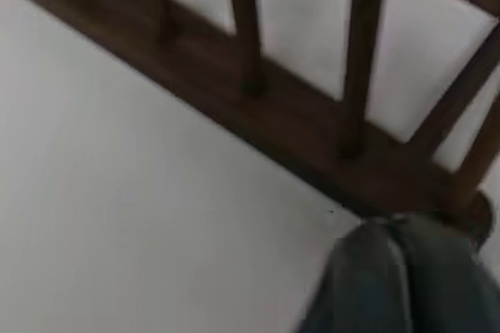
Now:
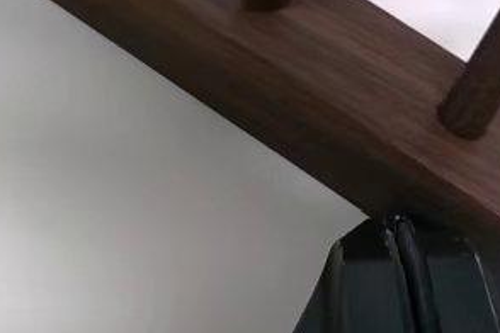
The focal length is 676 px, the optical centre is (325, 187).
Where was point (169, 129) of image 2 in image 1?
[125, 96]
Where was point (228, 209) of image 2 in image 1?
[148, 132]
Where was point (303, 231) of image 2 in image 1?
[181, 141]
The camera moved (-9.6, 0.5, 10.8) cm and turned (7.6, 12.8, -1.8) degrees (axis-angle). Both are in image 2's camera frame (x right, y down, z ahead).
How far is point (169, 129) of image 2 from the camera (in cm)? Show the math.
Match in image 1: (125, 96)
Lens distortion: small
Without the rotation = (125, 96) rotated by (-7.6, -12.8, 1.8) degrees = (-49, 173)
Parallax in x = -49 - 169 = -218 px
Pixels from centre = -49 - 325 = -374 px
Depth = (focal length * move right - pixels from centre * move ahead) / parallax = (676 * (-9.6) - (-374) * 10.8) / (-218) = (-6489.6 - (-4039.2)) / (-218) = -2450.4 / (-218) = 11.2 cm
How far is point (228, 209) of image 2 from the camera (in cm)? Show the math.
Match in image 1: (148, 132)
Lens distortion: small
Without the rotation = (148, 132) rotated by (-7.6, -12.8, 1.8) degrees = (-25, 213)
Parallax in x = -25 - 228 = -253 px
Pixels from centre = -25 - 325 = -350 px
Depth = (focal length * move right - pixels from centre * move ahead) / parallax = (676 * (-9.6) - (-350) * 10.8) / (-253) = (-6489.6 - (-3780)) / (-253) = -2709.6 / (-253) = 10.7 cm
